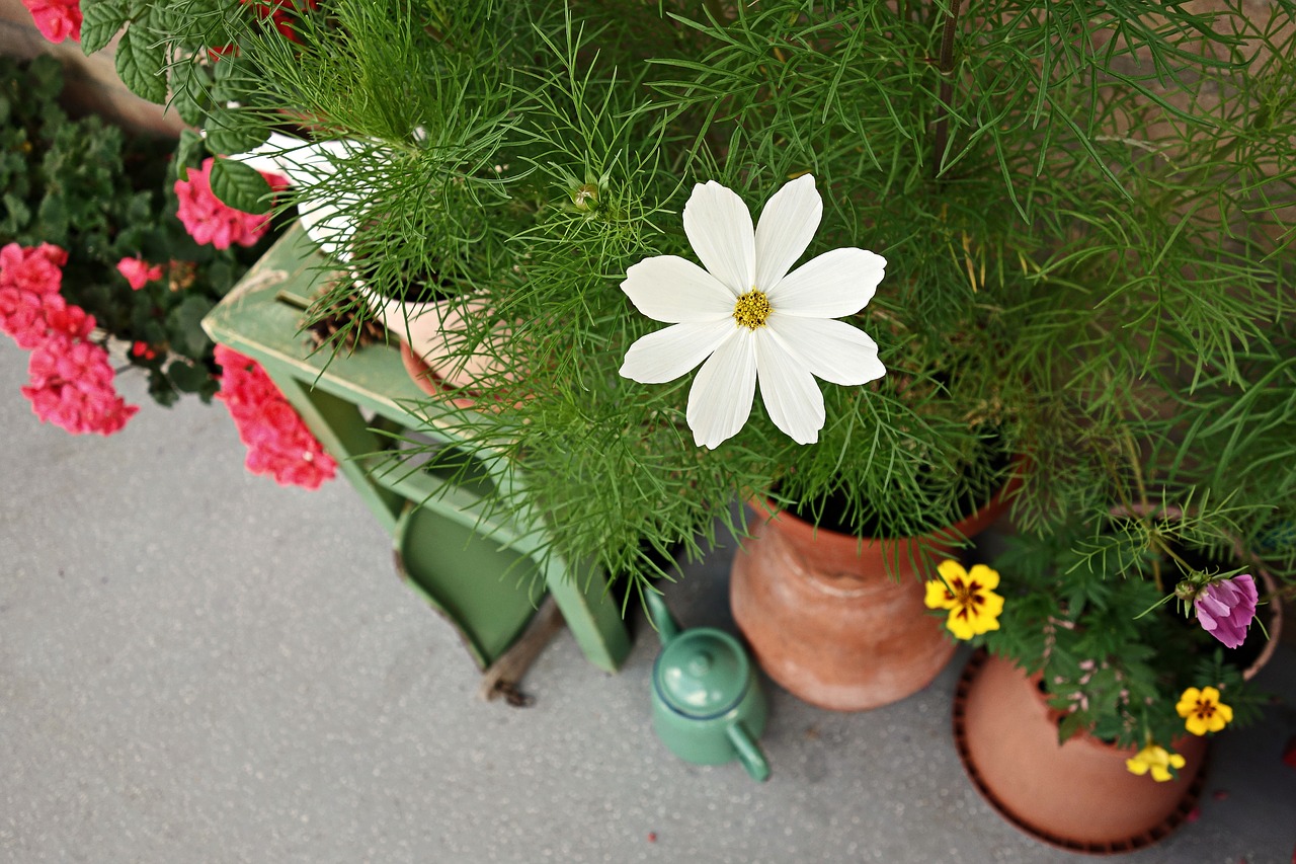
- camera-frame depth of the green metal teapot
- ~4.5 ft.
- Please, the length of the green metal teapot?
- ~0.7 ft.
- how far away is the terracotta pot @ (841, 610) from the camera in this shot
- ~4.2 ft.
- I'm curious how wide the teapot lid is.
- ~0.3 ft.
